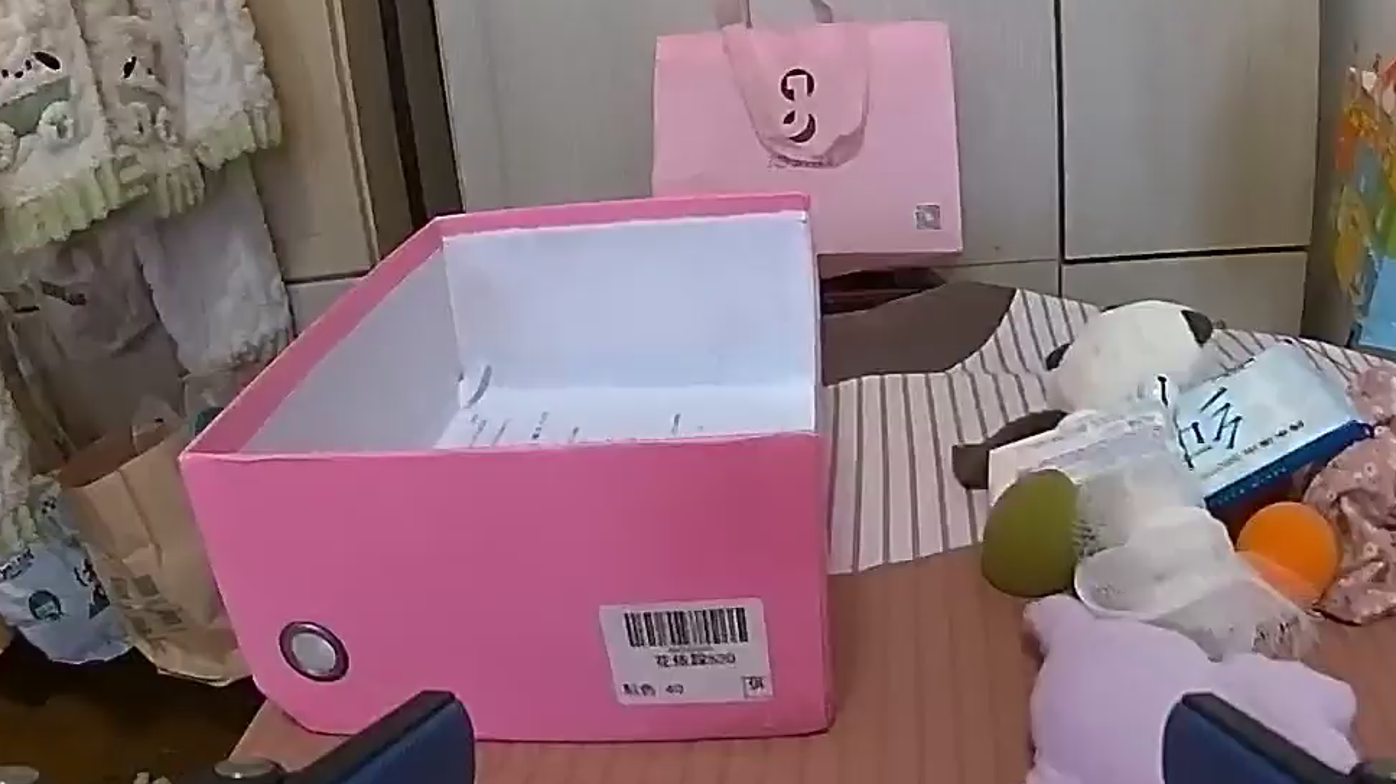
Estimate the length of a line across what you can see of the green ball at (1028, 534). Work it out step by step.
Actual size ≈ 3.6 cm
Endpoints: (983, 534), (1076, 534)
Size in the image = 1076 - 983 = 93 px
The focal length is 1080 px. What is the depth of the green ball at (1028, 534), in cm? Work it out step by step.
Depth = focal length × actual size / size in the image = 1080 × 3.6 / 93 = 41.8 cm
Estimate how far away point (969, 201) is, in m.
1.232
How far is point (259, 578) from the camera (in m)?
0.314
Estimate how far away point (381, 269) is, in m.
0.475
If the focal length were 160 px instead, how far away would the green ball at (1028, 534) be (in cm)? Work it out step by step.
Depth = focal length × actual size / size in the image = 160 × 3.6 / 93 = 6.2 cm
